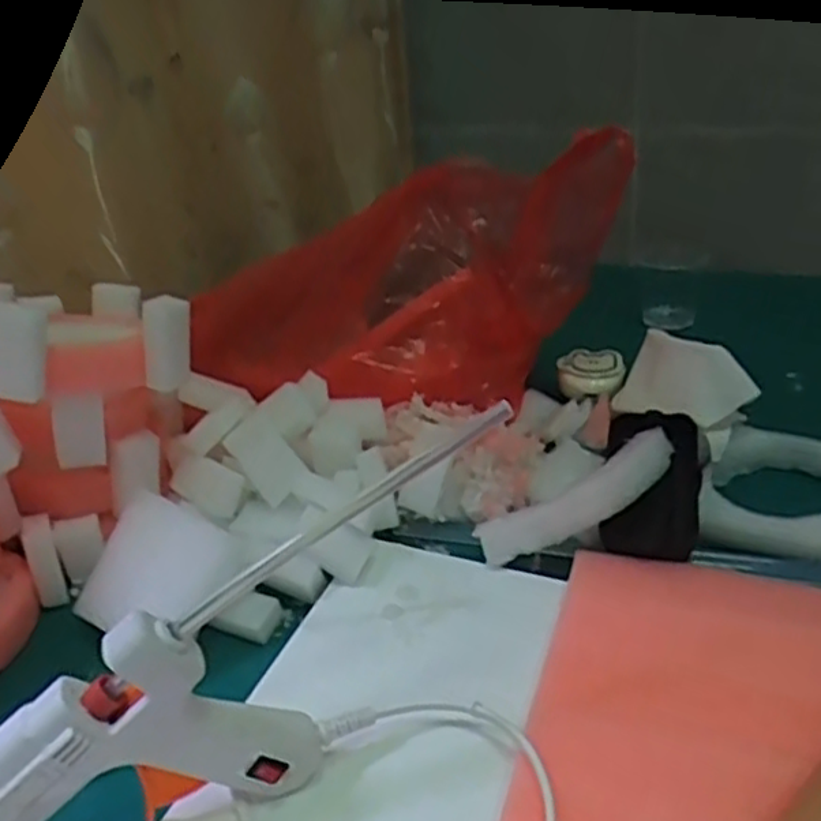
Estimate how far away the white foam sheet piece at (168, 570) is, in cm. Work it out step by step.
Edge pixels: (171, 500), (103, 631)
True size ≈ 7.7 cm
Size in the image = √((171 − 103)² + (631 − 500)²) = 148 px
Focal length ≈ 840 px
Distance = focal length × true size / size in the image = 840 × 7.7 / 148 = 43.7 cm
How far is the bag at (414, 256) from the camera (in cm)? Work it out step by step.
Edge pixels: (190, 326), (609, 231)
True size ≈ 29.0 cm
Size in the image = √((609 − 190)² + (326 − 231)²) = 430 px
Distance = focal length × true size / size in the image = 840 × 29.0 / 430 = 56.7 cm
